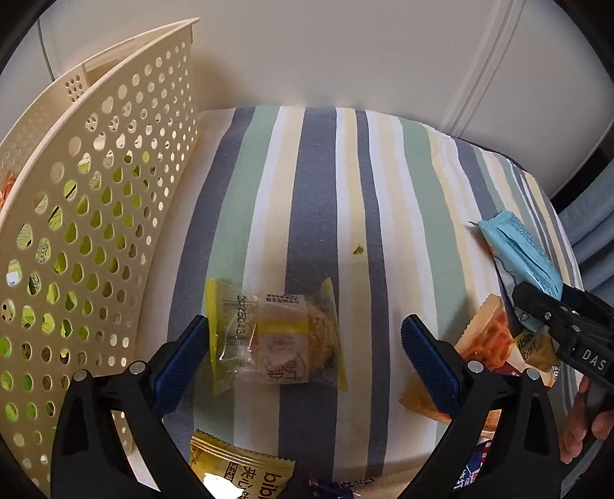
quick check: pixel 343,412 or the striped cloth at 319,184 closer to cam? pixel 343,412
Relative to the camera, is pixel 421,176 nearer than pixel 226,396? no
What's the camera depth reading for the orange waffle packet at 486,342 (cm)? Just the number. 9.0
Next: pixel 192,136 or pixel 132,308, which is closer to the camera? pixel 132,308
